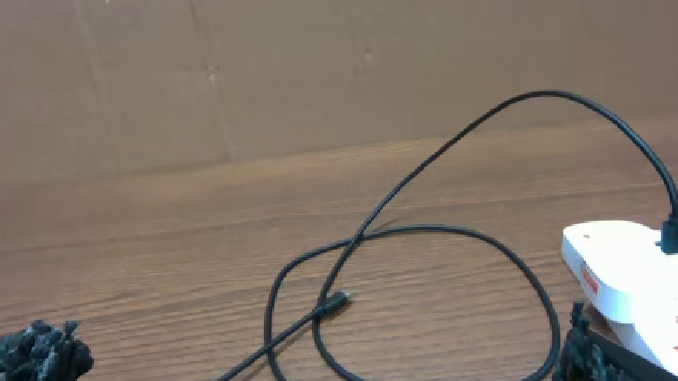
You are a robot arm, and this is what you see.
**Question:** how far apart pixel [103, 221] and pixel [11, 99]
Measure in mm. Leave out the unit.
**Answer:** 231

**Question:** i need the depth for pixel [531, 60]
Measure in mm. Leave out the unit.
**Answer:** 586

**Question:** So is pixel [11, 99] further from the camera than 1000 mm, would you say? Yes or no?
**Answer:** No

